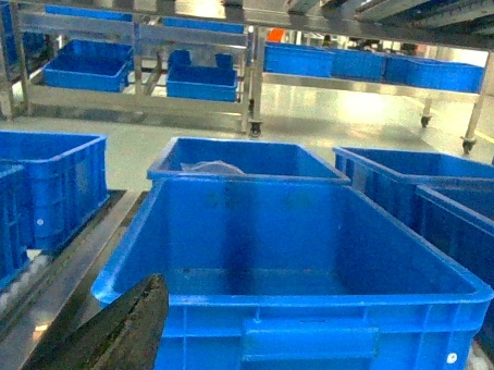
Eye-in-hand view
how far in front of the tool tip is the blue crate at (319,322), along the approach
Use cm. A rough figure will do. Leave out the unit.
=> 16
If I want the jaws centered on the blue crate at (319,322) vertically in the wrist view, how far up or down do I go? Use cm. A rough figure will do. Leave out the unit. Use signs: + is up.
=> -17
